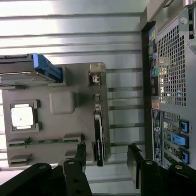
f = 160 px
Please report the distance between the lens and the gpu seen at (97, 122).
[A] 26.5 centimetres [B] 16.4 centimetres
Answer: [A] 26.5 centimetres
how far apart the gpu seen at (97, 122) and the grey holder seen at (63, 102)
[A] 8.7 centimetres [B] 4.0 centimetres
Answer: [A] 8.7 centimetres
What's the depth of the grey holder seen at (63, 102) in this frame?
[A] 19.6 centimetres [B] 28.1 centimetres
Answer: [A] 19.6 centimetres
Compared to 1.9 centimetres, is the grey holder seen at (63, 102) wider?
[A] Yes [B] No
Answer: [A] Yes
